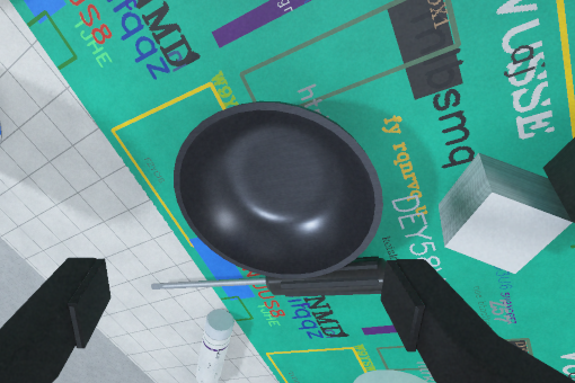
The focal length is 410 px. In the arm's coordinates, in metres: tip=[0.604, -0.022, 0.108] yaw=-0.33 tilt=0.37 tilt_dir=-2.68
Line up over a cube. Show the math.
Cube: pixel (501, 214)
Going straight down, the gripper lands at: (305, 116)
Gap right in the picture ≈ 0.077 m
Gap up in the picture ≈ -0.023 m
Picture right, in the arm's axes = (cos(yaw), sin(yaw)) = (cos(-0.33), sin(-0.33)) = (0.946, -0.324)
Picture up, in the arm's axes = (-sin(yaw), cos(yaw)) = (0.324, 0.946)
Move = gap right · picture right + gap up · picture up = 0.077 · (0.946, -0.324) + (-0.023) · (0.324, 0.946) = (0.065, -0.047) m
New position = tip + move = (0.604, -0.022) + (0.065, -0.047) = (0.669, -0.069) m
Distance to move = √(0.065² + (-0.047)²) = 0.080 m
Already lined up (within 0.02 m)? 0.080 ≥ 0.02, so no
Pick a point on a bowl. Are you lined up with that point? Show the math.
Bowl: pixel (277, 189)
Going straight down, the gripper lands at: (305, 116)
Gap right in the picture ≈ -0.011 m
Gap up in the picture ≈ -0.046 m
Picture right, in the arm's axes = (cos(yaw), sin(yaw)) = (cos(-0.33), sin(-0.33)) = (0.946, -0.324)
Picture up, in the arm's axes = (-sin(yaw), cos(yaw)) = (0.324, 0.946)
Move = gap right · picture right + gap up · picture up = -0.011 · (0.946, -0.324) + (-0.046) · (0.324, 0.946) = (-0.025, -0.040) m
New position = tip + move = (0.604, -0.022) + (-0.025, -0.040) = (0.579, -0.062) m
Distance to move = √((-0.025)² + (-0.040)²) = 0.047 m
Lined up (within 0.02 m)? 0.047 ≥ 0.02, so no
